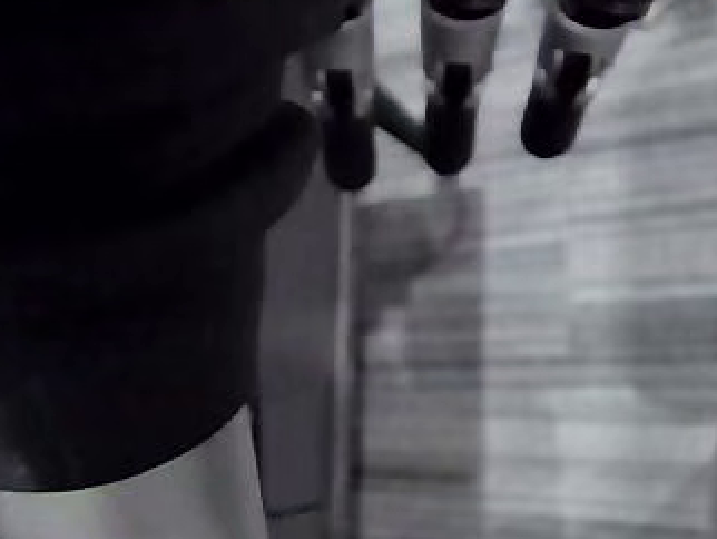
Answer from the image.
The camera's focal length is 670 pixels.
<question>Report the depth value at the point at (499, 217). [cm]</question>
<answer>65.6 cm</answer>
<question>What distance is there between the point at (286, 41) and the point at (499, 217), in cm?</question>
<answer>62.0 cm</answer>
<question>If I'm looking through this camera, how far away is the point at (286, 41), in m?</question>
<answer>0.055 m</answer>
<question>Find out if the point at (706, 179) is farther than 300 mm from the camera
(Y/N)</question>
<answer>Y</answer>
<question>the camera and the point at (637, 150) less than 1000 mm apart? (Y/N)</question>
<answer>Y</answer>
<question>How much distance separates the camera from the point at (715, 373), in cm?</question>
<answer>53.4 cm</answer>
